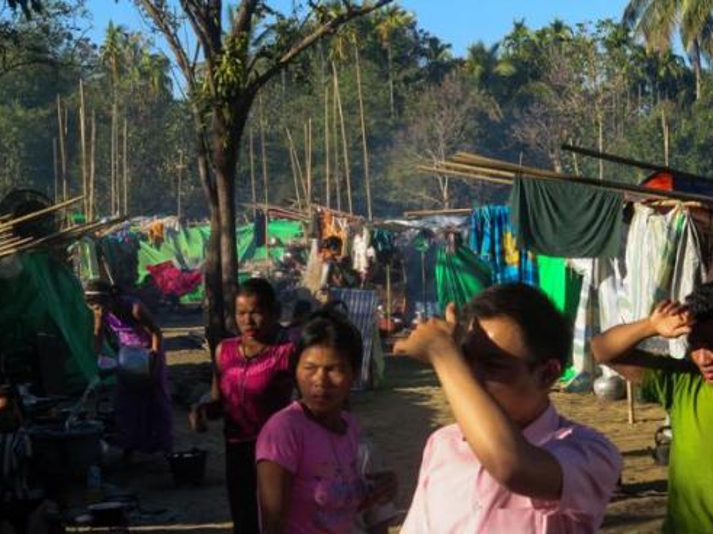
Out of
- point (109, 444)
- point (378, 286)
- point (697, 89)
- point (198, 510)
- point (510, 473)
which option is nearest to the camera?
point (510, 473)

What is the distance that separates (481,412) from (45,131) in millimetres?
58727

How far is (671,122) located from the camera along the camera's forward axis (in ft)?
158

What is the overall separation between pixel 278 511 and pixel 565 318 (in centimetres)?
157

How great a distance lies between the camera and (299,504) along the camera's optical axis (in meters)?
4.10

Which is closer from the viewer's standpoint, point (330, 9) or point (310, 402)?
point (310, 402)

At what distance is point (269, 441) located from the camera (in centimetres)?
412

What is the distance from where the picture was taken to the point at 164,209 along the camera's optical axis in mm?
58852

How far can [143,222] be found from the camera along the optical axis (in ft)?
135

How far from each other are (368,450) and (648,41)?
39498mm

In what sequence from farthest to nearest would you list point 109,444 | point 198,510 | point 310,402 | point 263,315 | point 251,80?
point 251,80, point 109,444, point 198,510, point 263,315, point 310,402

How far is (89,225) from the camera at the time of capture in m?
14.7

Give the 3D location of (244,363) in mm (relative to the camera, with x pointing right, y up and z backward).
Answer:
(-499, -431, -5961)

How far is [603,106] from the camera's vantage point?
47367mm

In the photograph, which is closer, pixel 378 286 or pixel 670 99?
pixel 378 286

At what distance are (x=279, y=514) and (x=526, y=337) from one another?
64.8 inches

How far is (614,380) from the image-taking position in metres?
15.6

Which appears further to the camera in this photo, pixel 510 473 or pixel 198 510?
pixel 198 510

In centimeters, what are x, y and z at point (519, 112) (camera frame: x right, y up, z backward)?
(701, 667, -5748)

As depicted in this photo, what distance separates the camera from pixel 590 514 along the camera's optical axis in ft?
8.84

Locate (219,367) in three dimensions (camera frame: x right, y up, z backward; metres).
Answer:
(-0.62, -0.46, -6.06)

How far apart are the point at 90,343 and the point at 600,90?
3264 cm

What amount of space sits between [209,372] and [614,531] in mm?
10528
